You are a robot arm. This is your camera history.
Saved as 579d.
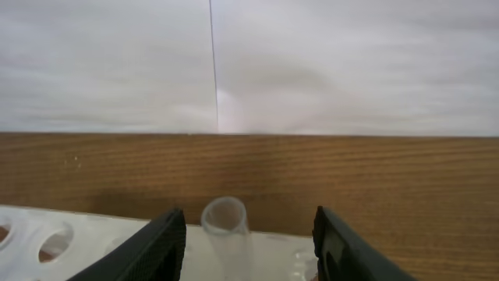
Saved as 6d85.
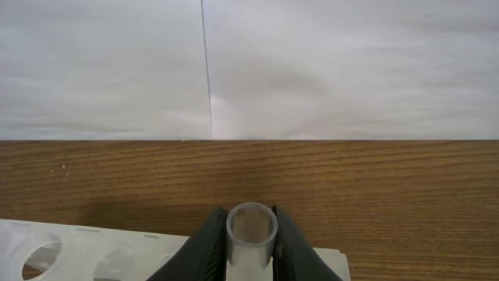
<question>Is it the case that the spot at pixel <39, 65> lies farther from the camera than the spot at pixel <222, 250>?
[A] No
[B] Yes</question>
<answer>B</answer>
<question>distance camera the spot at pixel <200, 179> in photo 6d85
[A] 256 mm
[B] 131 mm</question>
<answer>A</answer>
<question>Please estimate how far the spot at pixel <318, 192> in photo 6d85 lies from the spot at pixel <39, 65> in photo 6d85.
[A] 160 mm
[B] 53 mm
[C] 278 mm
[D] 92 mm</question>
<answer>C</answer>
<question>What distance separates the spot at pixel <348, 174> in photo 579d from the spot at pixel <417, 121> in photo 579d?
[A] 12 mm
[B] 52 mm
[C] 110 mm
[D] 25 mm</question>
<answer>C</answer>
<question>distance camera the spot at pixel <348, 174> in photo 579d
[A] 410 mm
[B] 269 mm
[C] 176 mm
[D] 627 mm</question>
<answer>B</answer>
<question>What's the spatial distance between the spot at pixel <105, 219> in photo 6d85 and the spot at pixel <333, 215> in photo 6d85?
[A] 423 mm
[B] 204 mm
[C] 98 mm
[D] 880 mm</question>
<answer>B</answer>
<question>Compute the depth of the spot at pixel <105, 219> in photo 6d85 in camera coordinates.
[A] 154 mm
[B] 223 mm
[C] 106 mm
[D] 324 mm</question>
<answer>B</answer>
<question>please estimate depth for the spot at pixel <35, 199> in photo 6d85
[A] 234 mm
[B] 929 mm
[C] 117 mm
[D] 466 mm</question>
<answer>A</answer>
